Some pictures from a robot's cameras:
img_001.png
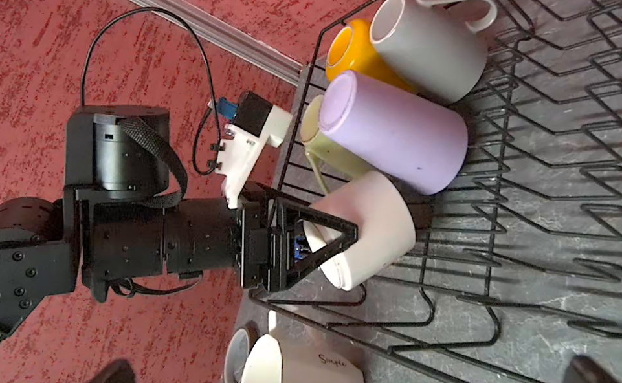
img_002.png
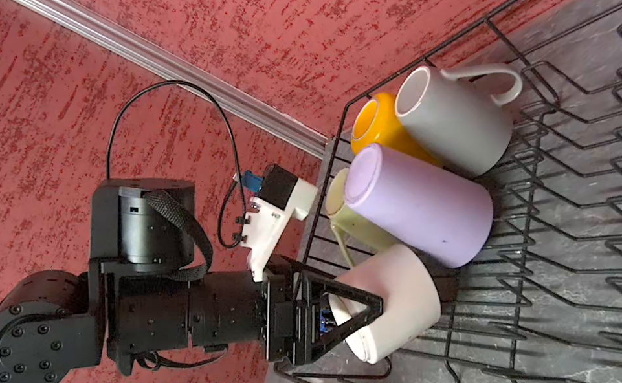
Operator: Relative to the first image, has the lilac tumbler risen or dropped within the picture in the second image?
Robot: dropped
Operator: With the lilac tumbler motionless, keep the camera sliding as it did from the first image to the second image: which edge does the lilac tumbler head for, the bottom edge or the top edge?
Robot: the bottom edge
